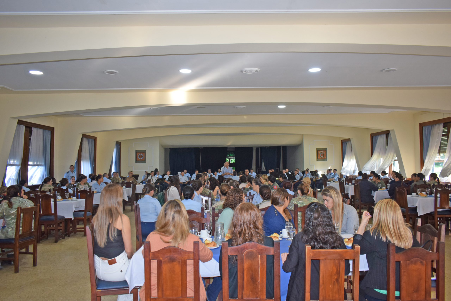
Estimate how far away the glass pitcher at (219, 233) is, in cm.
333.4
